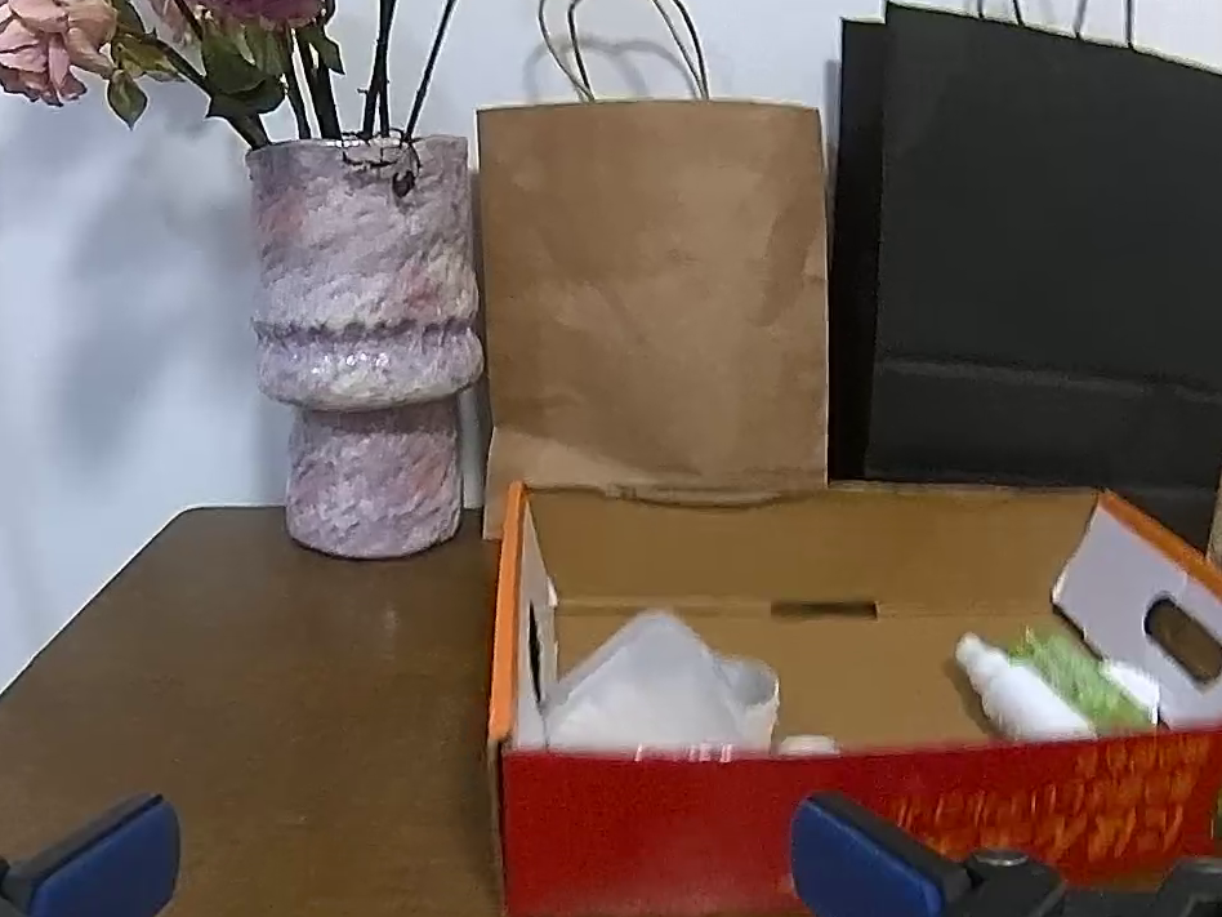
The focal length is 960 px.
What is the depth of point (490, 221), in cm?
55.5
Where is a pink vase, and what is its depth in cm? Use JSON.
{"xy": [366, 316], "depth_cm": 49.5}
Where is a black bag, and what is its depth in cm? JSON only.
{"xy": [1040, 235], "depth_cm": 45.0}
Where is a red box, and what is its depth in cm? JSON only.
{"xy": [853, 590], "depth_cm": 48.5}
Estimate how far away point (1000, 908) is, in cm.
8.2
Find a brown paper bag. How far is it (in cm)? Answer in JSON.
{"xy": [654, 240], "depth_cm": 52.8}
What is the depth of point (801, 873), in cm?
13.2
